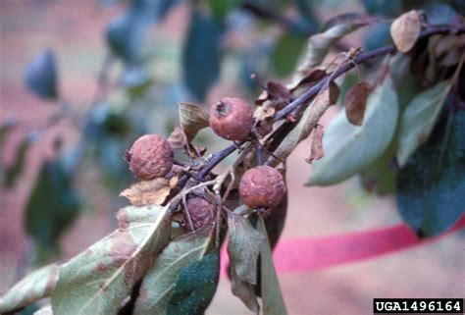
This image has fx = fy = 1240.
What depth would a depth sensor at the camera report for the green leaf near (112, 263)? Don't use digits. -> Forty-eight centimetres
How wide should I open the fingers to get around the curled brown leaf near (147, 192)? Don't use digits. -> One centimetre
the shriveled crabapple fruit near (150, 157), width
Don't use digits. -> Two centimetres
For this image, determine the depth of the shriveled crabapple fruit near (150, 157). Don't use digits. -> Forty-nine centimetres
